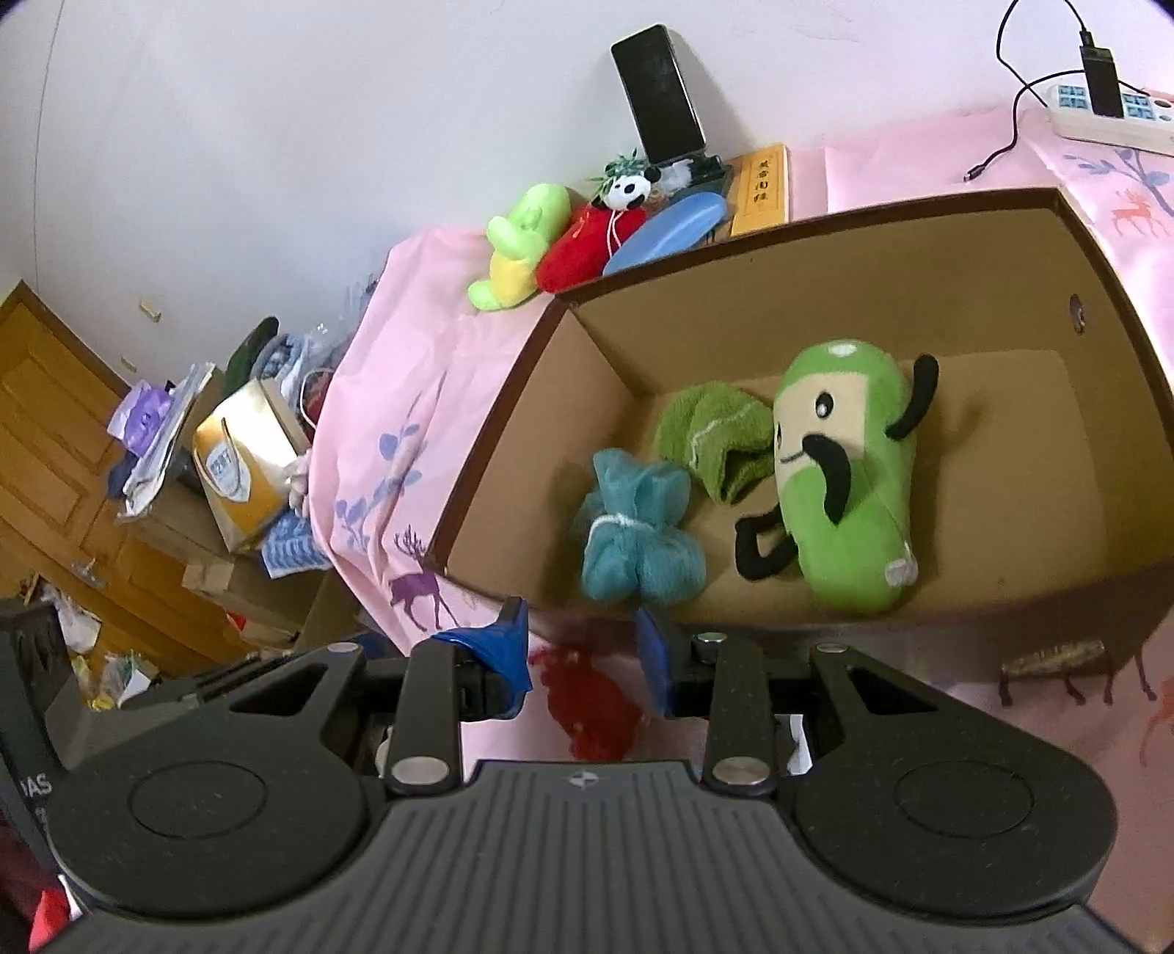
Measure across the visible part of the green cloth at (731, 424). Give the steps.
Actual span ~ 6.1 cm
Endpoints: (691, 475), (755, 395)
Apparent span = sqrt((755 - 691)**2 + (475 - 395)**2) = 102 px
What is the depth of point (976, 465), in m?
0.23
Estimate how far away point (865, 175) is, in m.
0.43
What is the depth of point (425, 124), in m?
0.62
